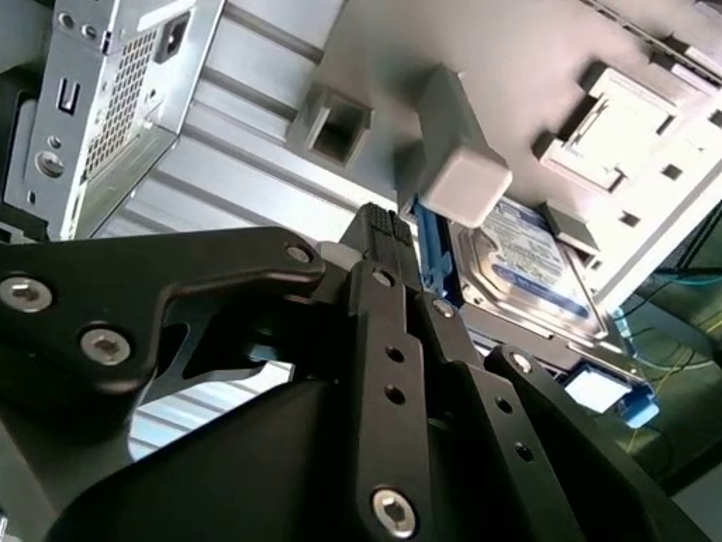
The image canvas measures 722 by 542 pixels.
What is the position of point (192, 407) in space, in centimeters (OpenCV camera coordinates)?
(-15.3, 12.3, 49.7)

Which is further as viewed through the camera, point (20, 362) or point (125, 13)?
point (125, 13)

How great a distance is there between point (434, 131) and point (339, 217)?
0.431ft

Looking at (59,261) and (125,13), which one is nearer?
(59,261)

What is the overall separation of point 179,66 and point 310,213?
0.126 m

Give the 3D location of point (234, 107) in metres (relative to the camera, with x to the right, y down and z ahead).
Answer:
(-0.080, -0.103, 0.352)

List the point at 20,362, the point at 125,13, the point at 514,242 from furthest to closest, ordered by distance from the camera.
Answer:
the point at 514,242
the point at 125,13
the point at 20,362

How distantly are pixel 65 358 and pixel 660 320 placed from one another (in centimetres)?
156.5

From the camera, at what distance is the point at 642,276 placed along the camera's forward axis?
414mm

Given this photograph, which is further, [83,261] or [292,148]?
[292,148]

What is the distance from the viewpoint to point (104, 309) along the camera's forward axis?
0.248 feet

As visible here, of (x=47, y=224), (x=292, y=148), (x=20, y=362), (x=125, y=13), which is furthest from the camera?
(x=292, y=148)

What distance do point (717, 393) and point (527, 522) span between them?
1.867 meters

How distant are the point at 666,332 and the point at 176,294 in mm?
1570

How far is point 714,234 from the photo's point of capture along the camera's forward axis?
1.318 m

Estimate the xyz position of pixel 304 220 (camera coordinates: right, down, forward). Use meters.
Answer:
(-0.040, -0.036, 0.395)

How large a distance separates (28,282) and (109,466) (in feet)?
0.089

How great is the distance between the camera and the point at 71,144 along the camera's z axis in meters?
0.184

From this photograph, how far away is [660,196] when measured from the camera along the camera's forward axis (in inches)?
14.97

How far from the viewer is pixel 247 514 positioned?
0.209 feet

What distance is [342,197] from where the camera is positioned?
0.384 meters

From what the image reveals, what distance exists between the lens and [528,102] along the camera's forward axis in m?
0.339

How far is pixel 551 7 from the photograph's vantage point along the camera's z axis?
31.1 cm
